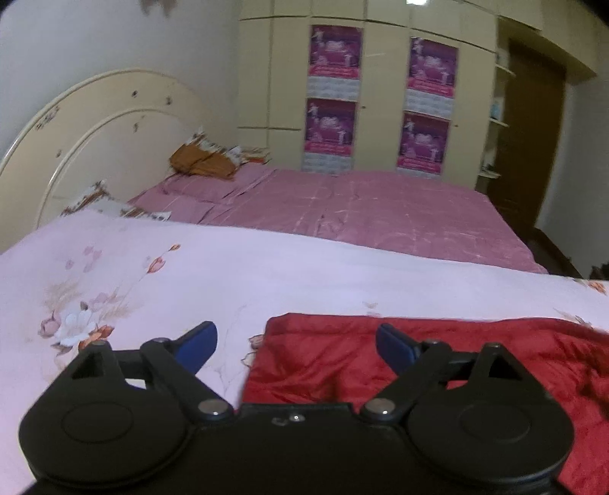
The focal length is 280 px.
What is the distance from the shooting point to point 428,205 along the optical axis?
4.175 feet

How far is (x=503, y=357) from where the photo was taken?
2.94 inches

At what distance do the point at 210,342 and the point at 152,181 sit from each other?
53.56 inches

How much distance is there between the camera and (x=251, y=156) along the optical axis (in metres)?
2.00

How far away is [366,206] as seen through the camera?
3.925 feet

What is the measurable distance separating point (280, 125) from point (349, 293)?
79.50 inches

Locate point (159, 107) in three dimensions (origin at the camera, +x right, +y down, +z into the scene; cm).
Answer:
(-68.7, -73.7, 112.4)

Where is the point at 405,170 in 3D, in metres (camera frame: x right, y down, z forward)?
(0.828, -0.684, 2.032)

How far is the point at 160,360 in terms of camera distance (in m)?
0.08

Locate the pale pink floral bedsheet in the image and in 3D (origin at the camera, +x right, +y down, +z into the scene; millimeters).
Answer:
(266, 274), at (-41, 20, 349)

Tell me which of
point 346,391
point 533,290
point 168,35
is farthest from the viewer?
point 168,35

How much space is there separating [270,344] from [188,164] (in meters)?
1.41

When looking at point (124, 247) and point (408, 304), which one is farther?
point (124, 247)

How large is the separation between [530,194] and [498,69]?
136.1 centimetres

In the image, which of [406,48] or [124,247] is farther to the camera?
[406,48]

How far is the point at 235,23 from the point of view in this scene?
5.157 ft

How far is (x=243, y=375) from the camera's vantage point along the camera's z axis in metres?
0.23

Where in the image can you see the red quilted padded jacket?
[317,358]

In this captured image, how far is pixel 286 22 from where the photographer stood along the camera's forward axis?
1565 millimetres
